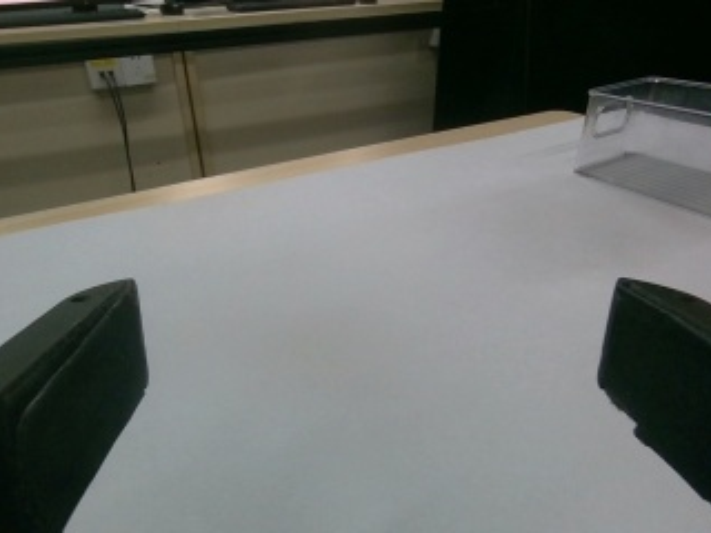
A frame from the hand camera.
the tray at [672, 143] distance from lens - 39 centimeters
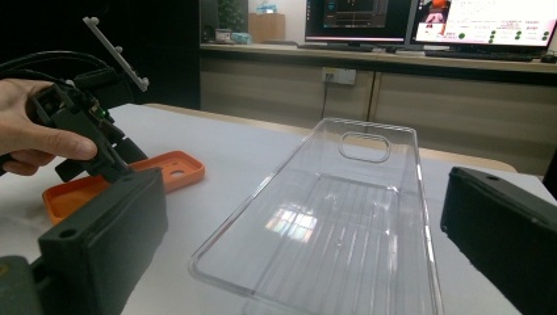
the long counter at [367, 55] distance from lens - 108 centimeters
